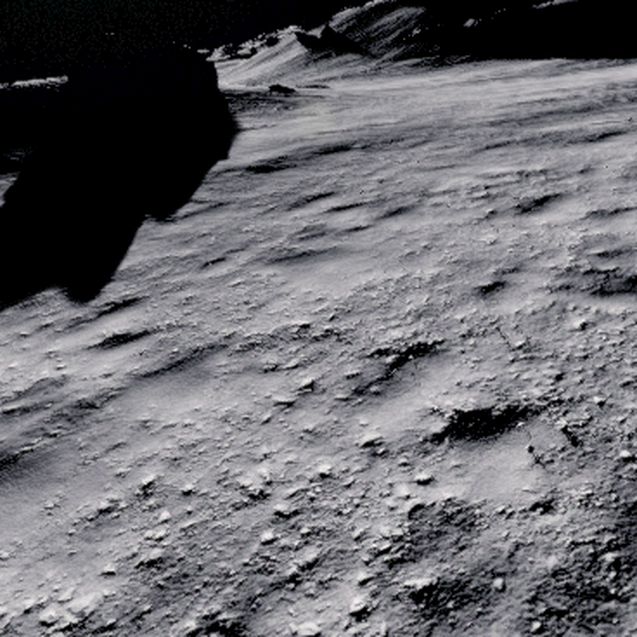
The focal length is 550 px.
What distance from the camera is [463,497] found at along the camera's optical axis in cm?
330

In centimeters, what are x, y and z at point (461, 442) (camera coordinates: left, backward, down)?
(-94, -368, 78)

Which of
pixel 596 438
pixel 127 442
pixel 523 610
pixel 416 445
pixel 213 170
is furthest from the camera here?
pixel 213 170

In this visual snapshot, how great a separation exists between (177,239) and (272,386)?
17.3ft

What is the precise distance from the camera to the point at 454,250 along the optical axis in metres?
6.44

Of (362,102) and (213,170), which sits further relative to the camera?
(362,102)

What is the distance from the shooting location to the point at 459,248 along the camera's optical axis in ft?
21.2

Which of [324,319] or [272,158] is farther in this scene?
[272,158]

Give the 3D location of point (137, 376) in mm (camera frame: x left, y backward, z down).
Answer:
(1628, -5492, 482)

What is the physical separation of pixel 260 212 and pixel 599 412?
7.29 m

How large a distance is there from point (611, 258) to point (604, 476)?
9.94ft

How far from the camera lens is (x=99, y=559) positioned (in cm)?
363

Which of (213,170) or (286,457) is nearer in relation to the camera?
(286,457)

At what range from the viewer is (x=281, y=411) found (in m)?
4.47

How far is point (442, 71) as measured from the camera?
143 feet

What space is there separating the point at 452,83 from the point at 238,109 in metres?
16.2

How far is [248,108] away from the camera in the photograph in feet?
76.2

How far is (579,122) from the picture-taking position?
1177cm

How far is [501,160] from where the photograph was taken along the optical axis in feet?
31.7

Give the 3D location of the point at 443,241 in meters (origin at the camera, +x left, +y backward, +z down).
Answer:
(-1.58, -6.75, -0.98)

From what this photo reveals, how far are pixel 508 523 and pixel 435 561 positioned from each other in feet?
1.44

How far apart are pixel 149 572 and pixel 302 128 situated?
1537 centimetres

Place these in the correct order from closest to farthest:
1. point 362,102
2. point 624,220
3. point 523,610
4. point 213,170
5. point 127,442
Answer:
point 523,610
point 127,442
point 624,220
point 213,170
point 362,102
